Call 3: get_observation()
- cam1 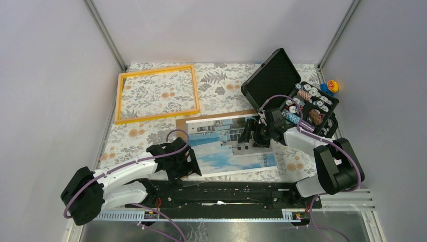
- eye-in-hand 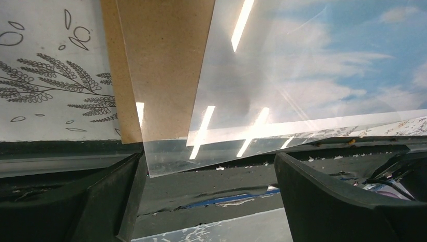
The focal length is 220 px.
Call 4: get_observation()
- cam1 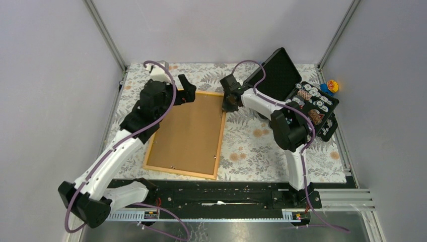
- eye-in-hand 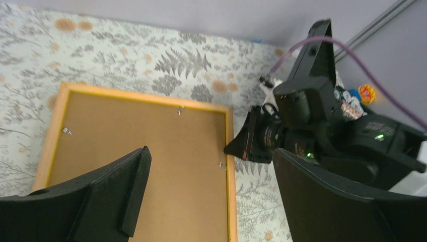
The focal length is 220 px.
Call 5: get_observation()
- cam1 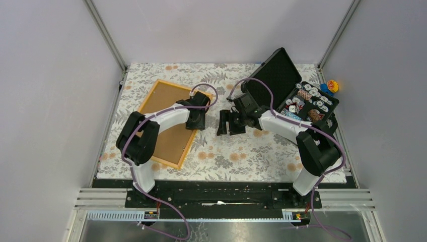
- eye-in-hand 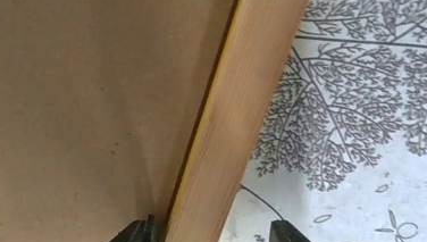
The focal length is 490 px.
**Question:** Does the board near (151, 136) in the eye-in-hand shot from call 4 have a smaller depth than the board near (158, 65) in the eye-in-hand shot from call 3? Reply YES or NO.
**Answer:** NO

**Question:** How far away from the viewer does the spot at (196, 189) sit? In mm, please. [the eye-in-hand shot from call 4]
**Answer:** 415 millimetres

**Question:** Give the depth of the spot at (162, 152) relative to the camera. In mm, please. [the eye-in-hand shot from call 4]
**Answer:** 417 millimetres

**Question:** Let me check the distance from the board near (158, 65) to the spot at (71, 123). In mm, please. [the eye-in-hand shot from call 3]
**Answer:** 55 millimetres

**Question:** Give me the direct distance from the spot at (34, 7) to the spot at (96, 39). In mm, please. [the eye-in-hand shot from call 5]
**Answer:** 17 millimetres

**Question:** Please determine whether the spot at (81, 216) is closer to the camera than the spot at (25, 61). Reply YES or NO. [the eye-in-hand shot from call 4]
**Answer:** YES

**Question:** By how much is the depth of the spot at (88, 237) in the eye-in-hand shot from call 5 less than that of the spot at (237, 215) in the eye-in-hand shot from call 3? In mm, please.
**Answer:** 143 millimetres

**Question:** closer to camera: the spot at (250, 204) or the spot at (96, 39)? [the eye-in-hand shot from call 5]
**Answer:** The spot at (96, 39)

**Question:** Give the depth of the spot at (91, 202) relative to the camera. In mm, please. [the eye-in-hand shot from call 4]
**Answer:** 78 millimetres

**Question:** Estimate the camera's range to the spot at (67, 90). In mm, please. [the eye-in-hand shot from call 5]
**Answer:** 135 millimetres

